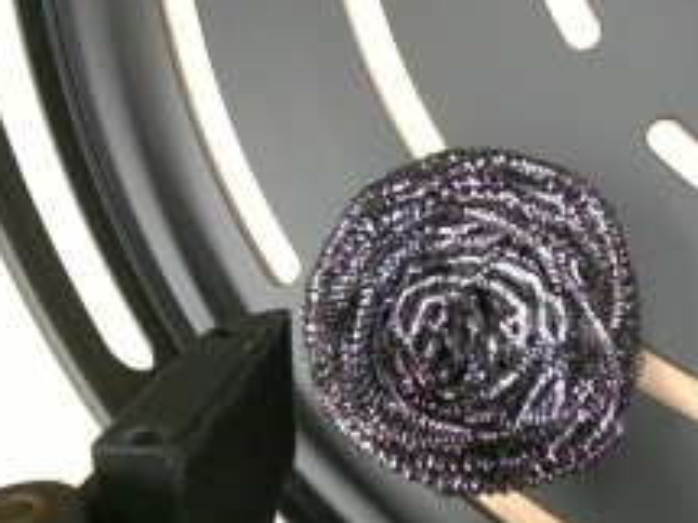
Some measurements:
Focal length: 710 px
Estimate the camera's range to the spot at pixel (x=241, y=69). I'd estimate 164 mm.
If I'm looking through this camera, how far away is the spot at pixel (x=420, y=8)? I'd estimate 154 mm.
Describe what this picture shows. A shiny metal scourer rests on a dark grey slotted surface, with a black gripper part at the lower left.
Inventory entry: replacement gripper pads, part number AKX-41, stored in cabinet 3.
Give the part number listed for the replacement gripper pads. The part number is AKX-41.
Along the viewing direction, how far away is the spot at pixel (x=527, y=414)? About 107 mm from the camera.
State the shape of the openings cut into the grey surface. They are long slots with rounded ends, and some of them are curved.
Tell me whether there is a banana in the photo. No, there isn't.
